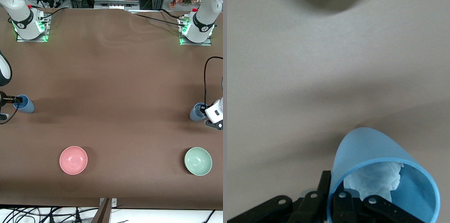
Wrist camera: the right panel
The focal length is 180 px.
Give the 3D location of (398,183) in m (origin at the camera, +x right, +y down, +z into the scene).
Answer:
(0.060, 0.073, 0.179)

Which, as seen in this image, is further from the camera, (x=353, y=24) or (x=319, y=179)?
(x=319, y=179)

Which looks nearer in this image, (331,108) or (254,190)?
(331,108)

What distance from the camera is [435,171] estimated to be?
0.868 feet

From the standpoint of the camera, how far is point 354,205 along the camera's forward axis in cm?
11.3

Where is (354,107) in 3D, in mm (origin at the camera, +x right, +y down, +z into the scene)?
(22, -6, 241)

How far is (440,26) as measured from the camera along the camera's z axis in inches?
8.35

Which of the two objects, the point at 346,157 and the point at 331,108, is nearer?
the point at 346,157

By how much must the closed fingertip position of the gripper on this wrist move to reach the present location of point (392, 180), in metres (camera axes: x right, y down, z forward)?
(0.061, 0.006, 0.017)

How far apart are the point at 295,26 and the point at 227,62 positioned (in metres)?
0.098

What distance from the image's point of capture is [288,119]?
247 millimetres

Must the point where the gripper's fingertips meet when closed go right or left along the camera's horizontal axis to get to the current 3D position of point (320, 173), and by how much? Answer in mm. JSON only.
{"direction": "left", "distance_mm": 22}

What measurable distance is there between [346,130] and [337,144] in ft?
0.081

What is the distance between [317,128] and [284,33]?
12.8 cm

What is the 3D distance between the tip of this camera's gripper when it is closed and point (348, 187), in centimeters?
3.3

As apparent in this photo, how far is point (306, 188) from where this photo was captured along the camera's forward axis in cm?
27.6

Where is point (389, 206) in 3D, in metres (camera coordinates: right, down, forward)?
(0.030, 0.055, 0.102)

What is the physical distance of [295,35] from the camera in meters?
0.219

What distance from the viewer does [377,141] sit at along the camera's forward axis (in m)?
0.167

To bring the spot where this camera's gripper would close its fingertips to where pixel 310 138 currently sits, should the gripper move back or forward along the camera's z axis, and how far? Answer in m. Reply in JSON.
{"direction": "forward", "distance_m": 0.090}

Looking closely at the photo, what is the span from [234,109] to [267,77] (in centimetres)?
6.5

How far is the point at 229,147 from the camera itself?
0.260 m

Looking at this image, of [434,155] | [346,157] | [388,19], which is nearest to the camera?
[346,157]

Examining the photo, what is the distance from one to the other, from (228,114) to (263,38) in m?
0.112

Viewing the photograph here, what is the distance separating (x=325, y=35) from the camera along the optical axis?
0.715 feet

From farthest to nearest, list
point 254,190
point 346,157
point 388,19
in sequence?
point 254,190, point 388,19, point 346,157

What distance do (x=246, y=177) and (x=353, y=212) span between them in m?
0.237
